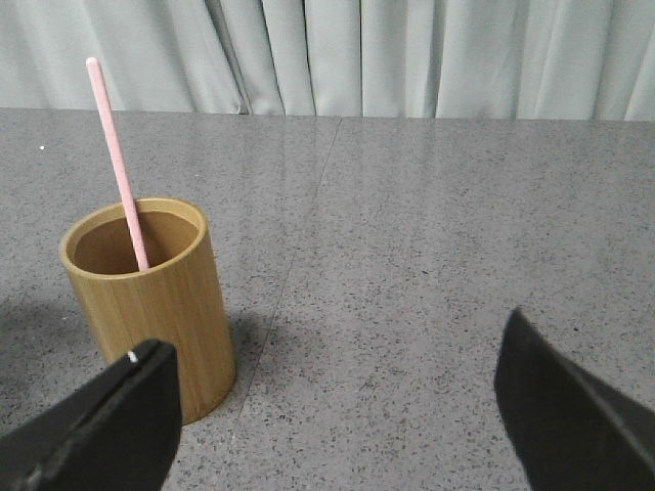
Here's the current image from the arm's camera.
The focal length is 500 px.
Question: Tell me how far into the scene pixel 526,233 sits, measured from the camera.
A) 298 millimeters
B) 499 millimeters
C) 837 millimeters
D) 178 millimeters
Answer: B

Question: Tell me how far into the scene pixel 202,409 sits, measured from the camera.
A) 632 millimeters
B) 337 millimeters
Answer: B

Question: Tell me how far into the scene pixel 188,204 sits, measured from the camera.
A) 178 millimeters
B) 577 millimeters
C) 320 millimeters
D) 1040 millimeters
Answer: C

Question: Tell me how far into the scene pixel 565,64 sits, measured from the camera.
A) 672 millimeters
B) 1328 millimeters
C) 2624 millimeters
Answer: A

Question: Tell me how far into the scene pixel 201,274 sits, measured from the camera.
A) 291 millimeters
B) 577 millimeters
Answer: A

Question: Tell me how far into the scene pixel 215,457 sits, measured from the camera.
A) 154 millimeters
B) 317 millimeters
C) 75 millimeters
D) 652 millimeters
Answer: B

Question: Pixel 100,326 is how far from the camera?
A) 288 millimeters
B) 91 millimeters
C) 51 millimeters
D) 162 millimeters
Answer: A

